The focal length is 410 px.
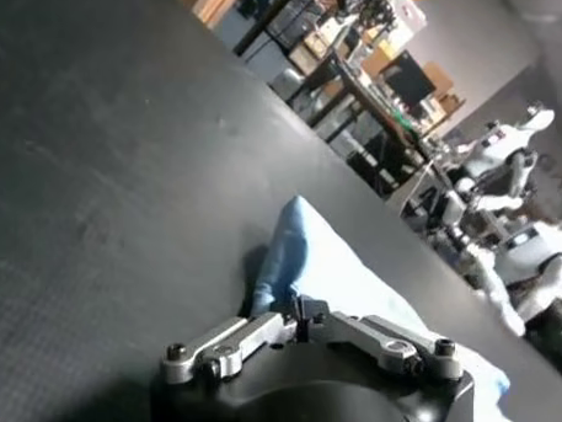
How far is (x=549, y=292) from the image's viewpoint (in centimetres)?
174.0

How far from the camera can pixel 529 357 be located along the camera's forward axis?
74.0 cm

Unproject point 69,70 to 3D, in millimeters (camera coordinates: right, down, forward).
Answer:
(-130, -86, 246)

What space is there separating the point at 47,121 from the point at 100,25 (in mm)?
150

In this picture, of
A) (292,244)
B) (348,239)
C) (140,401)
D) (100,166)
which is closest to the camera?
(140,401)

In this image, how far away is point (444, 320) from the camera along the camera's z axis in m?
0.50

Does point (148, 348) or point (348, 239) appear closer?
point (148, 348)

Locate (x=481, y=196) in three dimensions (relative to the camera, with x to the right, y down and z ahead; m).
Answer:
(1.337, -0.097, 2.680)

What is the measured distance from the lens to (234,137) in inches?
14.52

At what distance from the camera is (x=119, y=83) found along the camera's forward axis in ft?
0.93

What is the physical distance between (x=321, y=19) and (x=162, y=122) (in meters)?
5.94

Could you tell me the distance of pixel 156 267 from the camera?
198 mm

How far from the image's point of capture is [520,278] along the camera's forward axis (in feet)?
6.26

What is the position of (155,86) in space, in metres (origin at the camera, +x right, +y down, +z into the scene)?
(-0.099, -0.098, 0.319)

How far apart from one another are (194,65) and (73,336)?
0.33 meters

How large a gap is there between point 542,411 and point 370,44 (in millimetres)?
4013

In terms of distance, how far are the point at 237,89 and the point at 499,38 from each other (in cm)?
807.1

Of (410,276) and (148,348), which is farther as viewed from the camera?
(410,276)

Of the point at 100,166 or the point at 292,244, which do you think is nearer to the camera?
the point at 100,166

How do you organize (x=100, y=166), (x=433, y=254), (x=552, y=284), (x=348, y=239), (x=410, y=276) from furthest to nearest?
1. (x=552, y=284)
2. (x=433, y=254)
3. (x=410, y=276)
4. (x=348, y=239)
5. (x=100, y=166)

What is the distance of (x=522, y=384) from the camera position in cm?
57.9

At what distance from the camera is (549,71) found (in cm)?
690.0

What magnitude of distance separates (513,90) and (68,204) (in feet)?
28.39
